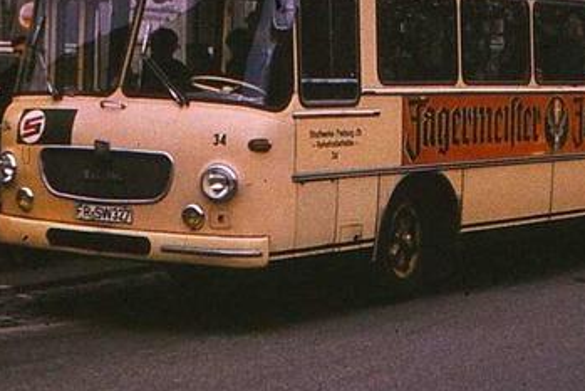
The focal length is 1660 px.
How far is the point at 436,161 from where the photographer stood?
491 inches

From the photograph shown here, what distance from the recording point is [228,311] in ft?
38.6

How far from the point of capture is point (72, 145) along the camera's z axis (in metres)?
11.2

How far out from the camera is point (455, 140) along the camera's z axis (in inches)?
499

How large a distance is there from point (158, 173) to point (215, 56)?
85cm

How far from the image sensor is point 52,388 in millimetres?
8616

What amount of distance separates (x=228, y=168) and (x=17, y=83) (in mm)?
2092

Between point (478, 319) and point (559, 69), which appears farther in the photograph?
point (559, 69)

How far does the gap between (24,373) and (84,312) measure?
2.65 meters

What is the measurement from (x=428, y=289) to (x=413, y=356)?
3.19m

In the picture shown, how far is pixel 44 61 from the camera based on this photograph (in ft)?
38.4

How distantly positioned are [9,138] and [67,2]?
1032mm

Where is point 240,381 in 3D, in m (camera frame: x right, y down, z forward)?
(-0.27, 0.98, 8.82)

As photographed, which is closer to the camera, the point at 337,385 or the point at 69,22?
the point at 337,385

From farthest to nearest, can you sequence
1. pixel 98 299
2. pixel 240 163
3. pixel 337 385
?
1. pixel 98 299
2. pixel 240 163
3. pixel 337 385

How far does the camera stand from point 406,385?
8.61 m

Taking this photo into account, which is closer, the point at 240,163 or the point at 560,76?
the point at 240,163

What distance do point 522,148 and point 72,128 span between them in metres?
4.11

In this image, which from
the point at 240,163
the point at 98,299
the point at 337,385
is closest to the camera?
the point at 337,385

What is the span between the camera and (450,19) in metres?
12.6

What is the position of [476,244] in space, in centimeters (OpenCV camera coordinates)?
(150, 40, 1345)

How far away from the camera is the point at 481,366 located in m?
9.14

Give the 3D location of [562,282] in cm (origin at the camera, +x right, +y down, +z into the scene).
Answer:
(217, 70, 1332)
